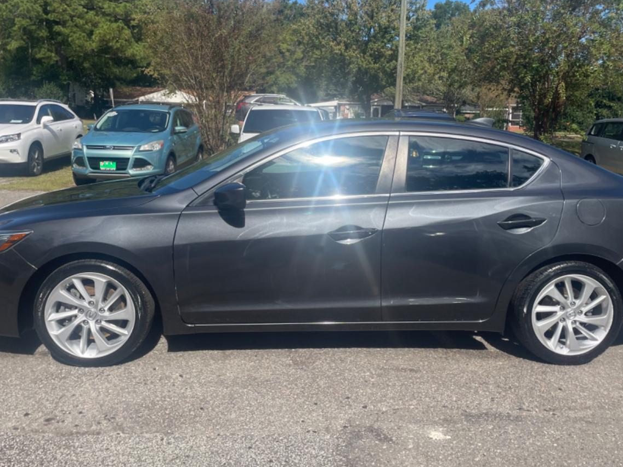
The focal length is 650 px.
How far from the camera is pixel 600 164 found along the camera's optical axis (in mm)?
15915

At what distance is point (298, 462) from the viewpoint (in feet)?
10.8

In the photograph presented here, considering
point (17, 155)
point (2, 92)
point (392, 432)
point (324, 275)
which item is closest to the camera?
point (392, 432)

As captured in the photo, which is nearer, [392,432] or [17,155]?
[392,432]

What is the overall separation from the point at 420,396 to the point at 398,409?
232 millimetres

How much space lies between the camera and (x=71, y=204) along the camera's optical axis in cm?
444

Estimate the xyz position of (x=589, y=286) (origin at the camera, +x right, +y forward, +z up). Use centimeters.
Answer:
(188, 438, -36)

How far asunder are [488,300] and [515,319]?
257mm

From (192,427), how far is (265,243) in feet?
3.96

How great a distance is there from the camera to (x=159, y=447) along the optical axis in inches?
135

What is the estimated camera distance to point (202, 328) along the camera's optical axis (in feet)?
14.2

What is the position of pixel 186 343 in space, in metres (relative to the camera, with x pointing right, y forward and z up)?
(-0.90, 4.77, -0.80)

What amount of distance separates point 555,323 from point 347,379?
1.47 meters

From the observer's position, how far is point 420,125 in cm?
453

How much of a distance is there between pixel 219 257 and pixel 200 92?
1217cm

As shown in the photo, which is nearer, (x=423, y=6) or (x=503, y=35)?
(x=503, y=35)

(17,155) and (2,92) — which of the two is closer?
(17,155)

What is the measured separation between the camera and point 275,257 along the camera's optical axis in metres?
4.20

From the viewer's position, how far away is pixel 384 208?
427cm

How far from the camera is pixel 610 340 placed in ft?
14.6

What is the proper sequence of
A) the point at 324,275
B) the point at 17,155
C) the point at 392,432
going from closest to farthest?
the point at 392,432, the point at 324,275, the point at 17,155

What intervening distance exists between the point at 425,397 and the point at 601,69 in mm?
15865

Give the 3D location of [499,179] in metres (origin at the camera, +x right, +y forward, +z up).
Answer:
(1.29, 4.45, 0.37)
